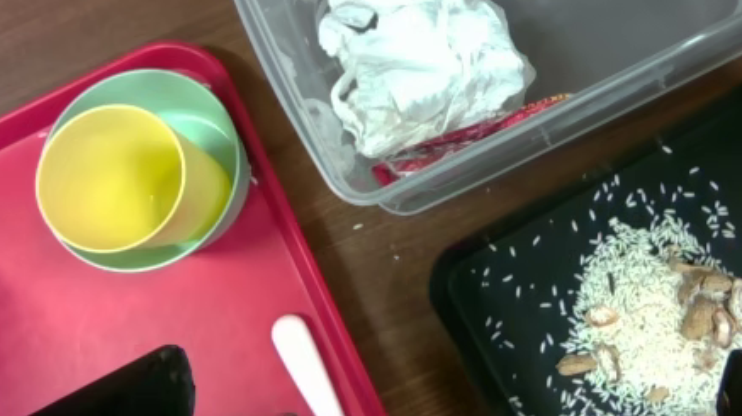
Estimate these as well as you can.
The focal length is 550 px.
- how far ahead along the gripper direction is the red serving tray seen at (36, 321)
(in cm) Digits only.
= 20.4
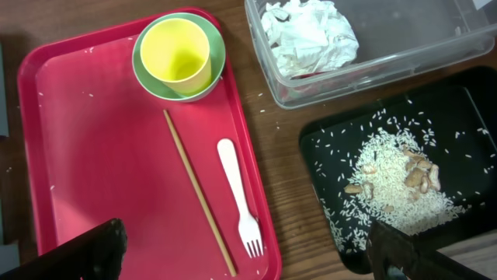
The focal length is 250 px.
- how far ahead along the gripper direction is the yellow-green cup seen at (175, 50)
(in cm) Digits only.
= 26.2
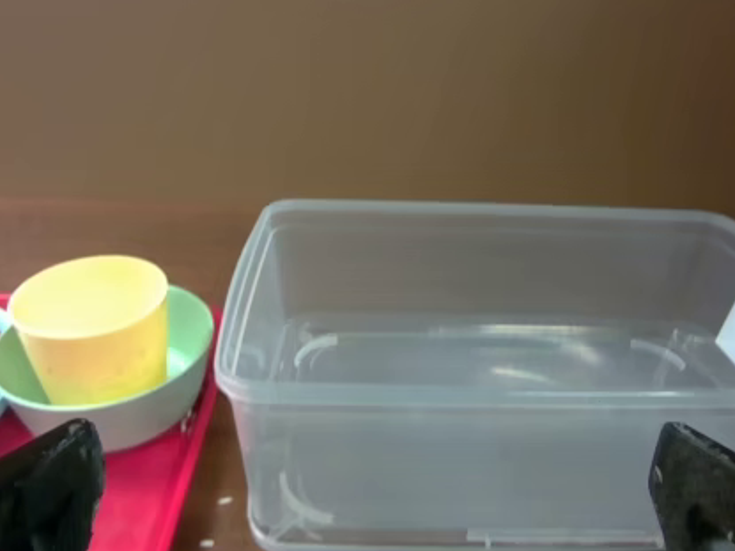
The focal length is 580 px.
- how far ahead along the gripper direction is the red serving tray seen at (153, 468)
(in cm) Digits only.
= 15.3
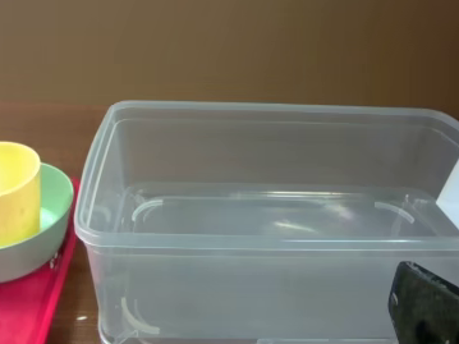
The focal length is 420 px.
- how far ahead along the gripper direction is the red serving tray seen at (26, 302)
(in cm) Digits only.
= 14.5
